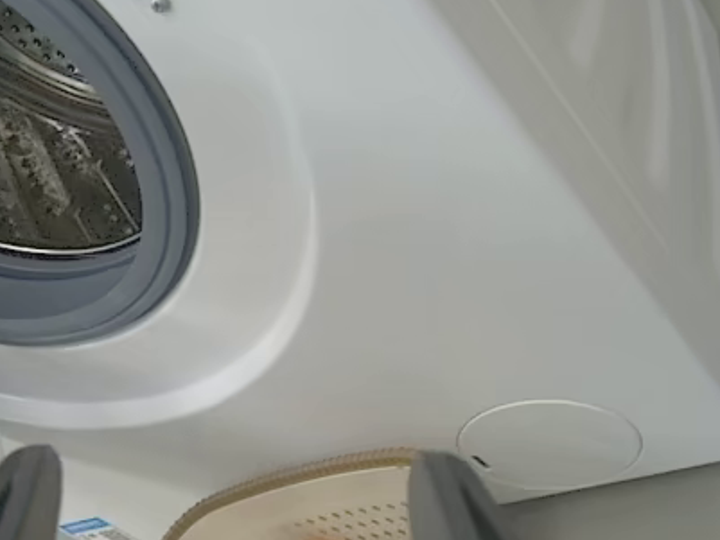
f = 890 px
> Find the depth of pixel column 275, row 56. [millimeters] Leave out the unit.
379
> Is pixel column 467, row 61 or is pixel column 288, row 226 the farther one from the camera?
pixel column 288, row 226
> Give me the depth of pixel column 160, row 162. [millimeters] Leave out the unit.
452
> How long would a straight line from pixel column 288, row 226 to pixel column 160, row 162 be, in millimeters? Leave out the unit.
75
> What's the depth to pixel column 654, row 63, in millimeters? Leave out the unit.
619
> Pixel column 654, row 63 to pixel column 139, row 393, how far, in millimeters? Leave out the unit.
407
> Along the viewing direction, how far away is pixel column 139, row 393, in millimeters? Leave out the unit.
615
